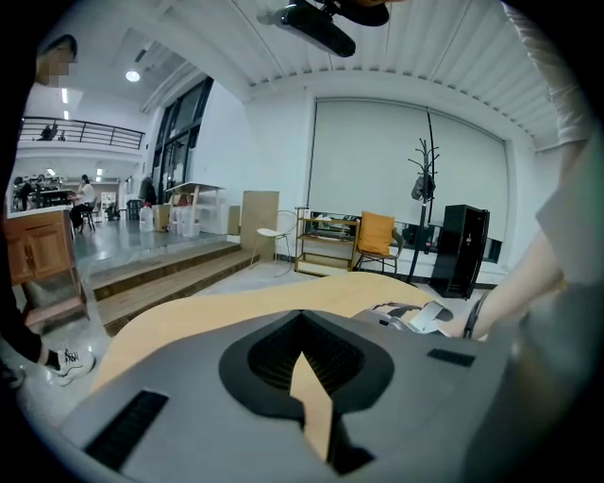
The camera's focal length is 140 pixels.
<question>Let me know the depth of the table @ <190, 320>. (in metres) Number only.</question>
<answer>0.28</answer>
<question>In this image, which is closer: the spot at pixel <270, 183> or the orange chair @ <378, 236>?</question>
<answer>orange chair @ <378, 236></answer>
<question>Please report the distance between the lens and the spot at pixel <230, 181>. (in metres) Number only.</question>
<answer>2.19</answer>
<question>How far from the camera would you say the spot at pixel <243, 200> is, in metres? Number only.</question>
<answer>2.14</answer>
